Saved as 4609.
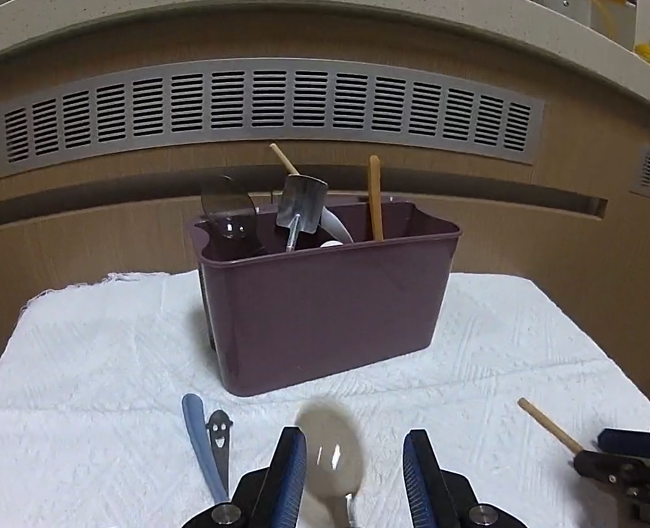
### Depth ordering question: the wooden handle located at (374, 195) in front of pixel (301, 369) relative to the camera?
no

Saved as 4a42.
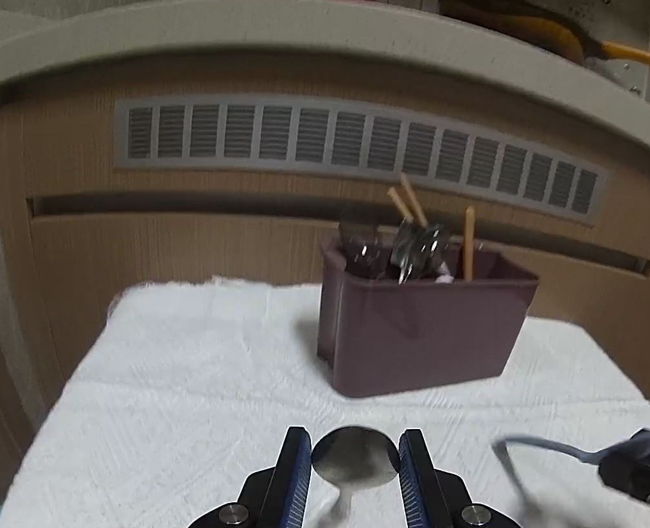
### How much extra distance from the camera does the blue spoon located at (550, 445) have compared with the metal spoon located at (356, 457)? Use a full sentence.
The distance from the camera to the blue spoon located at (550, 445) exceeds that to the metal spoon located at (356, 457) by 14.4 cm.

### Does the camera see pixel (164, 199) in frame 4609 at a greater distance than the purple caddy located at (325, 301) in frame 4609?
yes

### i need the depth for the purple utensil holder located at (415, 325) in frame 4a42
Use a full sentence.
The purple utensil holder located at (415, 325) in frame 4a42 sits 28.8 cm from the camera.

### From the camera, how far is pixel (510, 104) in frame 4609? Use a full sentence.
The distance from the camera to pixel (510, 104) in frame 4609 comes out to 36.7 cm.

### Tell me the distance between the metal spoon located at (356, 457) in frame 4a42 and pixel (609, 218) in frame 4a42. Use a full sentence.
The segment joining the metal spoon located at (356, 457) in frame 4a42 and pixel (609, 218) in frame 4a42 has a length of 50.1 cm.

